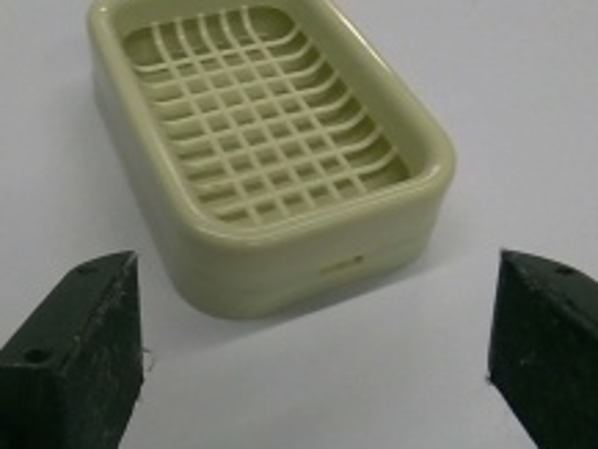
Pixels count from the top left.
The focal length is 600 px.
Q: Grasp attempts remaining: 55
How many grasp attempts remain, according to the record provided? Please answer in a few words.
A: 55 grasp attempts
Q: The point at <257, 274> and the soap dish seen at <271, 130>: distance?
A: 62 millimetres.
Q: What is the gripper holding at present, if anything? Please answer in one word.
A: Nothing
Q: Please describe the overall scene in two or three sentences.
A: A pale yellow-green soap dish with rounded corners and a grid-like insert rests on a plain, light-coloured surface. Two dark gripper fingers are visible at the lower left and lower right of the view.
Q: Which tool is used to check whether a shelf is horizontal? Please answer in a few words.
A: A spirit level
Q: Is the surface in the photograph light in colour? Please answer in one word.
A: Yes
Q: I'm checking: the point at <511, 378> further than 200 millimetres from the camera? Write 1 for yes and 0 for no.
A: 0
